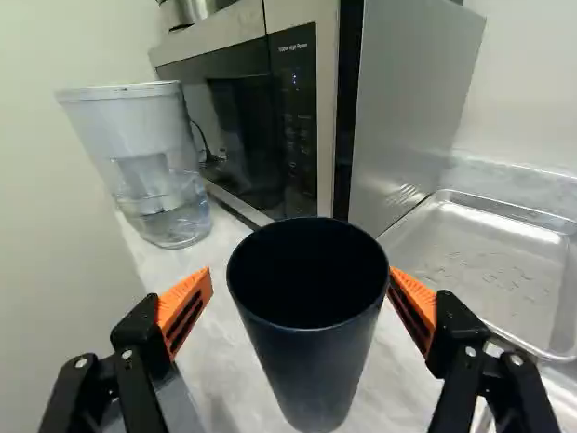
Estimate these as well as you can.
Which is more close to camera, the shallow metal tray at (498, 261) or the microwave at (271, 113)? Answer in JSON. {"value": "microwave"}
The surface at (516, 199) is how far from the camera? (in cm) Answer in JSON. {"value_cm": 41.4}
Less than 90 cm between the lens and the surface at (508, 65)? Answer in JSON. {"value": true}
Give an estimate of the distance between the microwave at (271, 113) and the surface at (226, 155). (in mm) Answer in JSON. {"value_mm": 165}
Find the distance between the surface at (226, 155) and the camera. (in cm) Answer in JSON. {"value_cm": 39.7}
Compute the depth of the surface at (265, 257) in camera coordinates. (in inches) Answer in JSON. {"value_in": 6.2}
